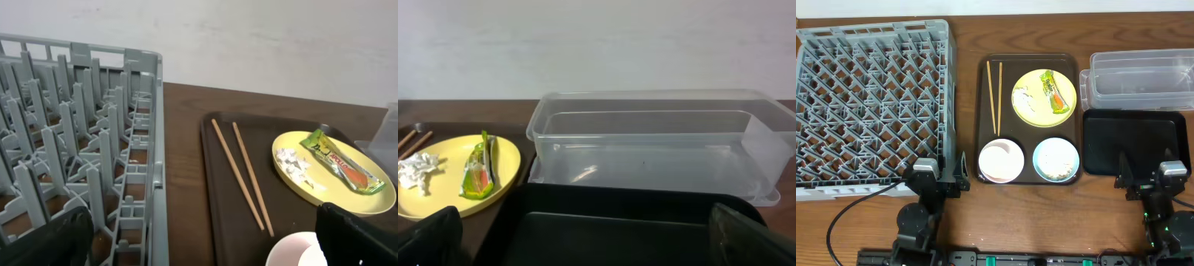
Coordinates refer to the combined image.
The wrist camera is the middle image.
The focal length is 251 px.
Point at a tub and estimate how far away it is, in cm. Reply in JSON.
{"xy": [658, 141], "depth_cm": 34.2}
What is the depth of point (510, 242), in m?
0.27
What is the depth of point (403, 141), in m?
0.46
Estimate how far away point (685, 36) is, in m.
0.52
